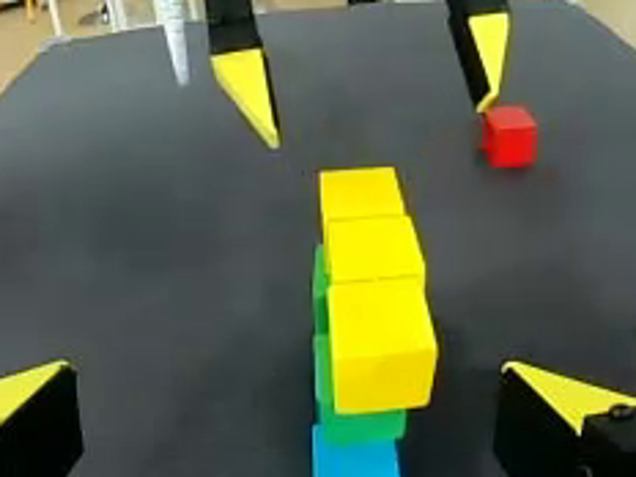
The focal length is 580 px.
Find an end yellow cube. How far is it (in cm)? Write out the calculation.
Location: (365, 190)
Endpoints: (322, 197), (399, 189)
Span in the image = √((399 - 322)² + (197 - 189)²) = 77 px
Physical span ≈ 2.9 cm
Depth = focal length · physical span / span in the image = 580 · 2.9 / 77 = 21.8 cm
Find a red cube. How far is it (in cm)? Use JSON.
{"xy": [505, 127], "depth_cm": 36.8}
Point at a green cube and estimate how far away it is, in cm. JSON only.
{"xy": [341, 429], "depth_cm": 18.6}
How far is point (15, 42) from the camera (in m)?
3.180
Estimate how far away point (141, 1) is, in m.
3.356
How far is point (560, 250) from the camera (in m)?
0.305
